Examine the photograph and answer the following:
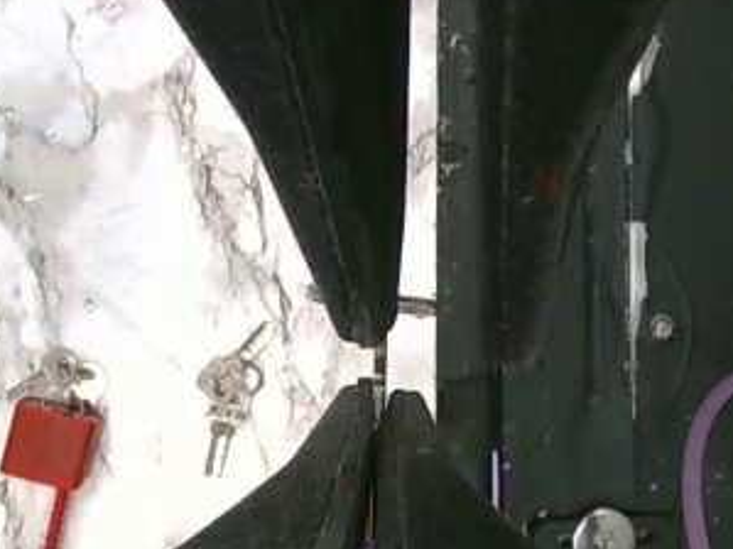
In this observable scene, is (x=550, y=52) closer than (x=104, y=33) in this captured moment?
Yes

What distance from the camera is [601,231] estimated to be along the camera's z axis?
1.425ft

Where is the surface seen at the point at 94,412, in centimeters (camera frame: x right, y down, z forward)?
(-11.6, 5.9, 41.7)

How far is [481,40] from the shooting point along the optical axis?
0.434 metres

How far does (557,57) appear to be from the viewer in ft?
0.264

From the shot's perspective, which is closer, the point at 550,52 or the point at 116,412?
the point at 550,52

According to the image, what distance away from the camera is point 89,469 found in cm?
41.4

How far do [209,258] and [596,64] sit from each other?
0.352 meters

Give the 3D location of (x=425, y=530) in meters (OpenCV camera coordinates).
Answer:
(0.006, 0.024, 0.089)

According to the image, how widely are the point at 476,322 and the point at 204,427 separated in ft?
0.424

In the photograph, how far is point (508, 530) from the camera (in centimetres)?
8.9

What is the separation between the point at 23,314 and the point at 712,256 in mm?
308

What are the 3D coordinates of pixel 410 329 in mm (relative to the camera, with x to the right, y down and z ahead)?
(20, 25, 429)

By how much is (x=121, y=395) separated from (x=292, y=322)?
8.0 cm

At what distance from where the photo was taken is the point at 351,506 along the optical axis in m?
0.097

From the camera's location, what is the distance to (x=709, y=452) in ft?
1.438

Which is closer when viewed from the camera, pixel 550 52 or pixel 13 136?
pixel 550 52

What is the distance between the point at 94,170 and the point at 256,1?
0.350 meters

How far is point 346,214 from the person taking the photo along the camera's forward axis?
0.108 m

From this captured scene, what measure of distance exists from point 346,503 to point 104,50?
1.173 feet

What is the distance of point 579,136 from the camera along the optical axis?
0.288 feet
